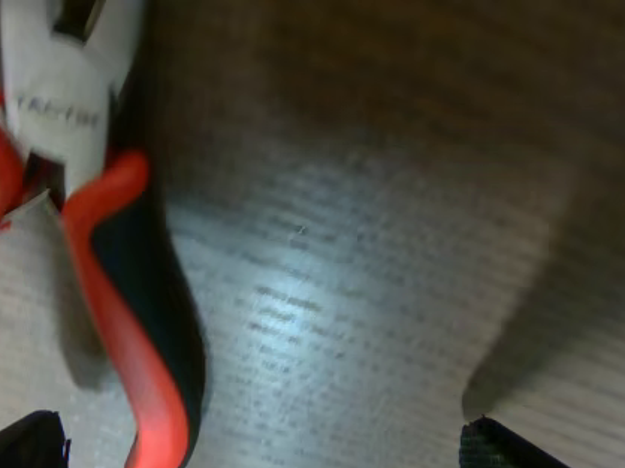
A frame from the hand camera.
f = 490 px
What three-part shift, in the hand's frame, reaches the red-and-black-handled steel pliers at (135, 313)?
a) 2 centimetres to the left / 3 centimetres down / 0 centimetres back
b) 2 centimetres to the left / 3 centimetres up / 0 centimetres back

b

